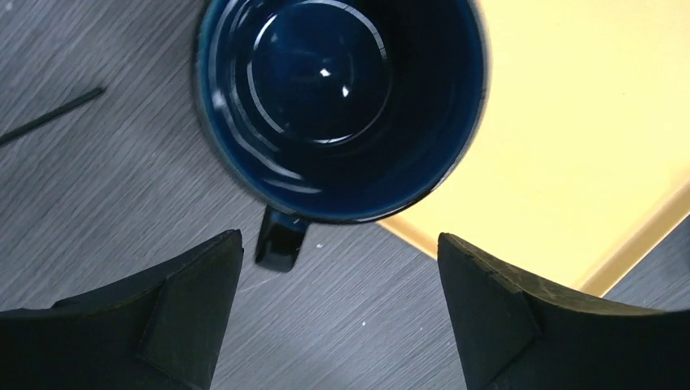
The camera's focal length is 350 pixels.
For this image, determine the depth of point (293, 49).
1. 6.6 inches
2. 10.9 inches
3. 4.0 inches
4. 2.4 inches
1
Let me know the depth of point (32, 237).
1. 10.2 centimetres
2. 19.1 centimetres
2
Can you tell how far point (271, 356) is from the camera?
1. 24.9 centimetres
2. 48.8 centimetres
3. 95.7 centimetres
1
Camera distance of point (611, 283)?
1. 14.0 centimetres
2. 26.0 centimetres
2
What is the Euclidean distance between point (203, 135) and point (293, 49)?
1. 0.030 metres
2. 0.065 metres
2
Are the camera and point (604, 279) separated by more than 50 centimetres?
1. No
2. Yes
1
